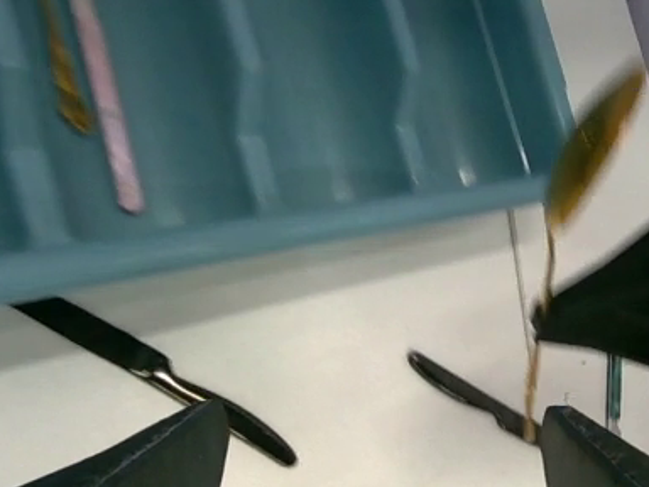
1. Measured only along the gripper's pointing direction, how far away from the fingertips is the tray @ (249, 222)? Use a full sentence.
Measured along the approach axis, the fingertips are short of the tray @ (249, 222) by 178 millimetres.
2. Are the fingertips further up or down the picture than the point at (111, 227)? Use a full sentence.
In the picture, the fingertips appear further down.
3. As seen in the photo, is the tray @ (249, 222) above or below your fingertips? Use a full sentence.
In the photo, the tray @ (249, 222) is above the fingertips.
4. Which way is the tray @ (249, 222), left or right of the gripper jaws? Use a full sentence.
From the hand's current position, the tray @ (249, 222) is to the left.
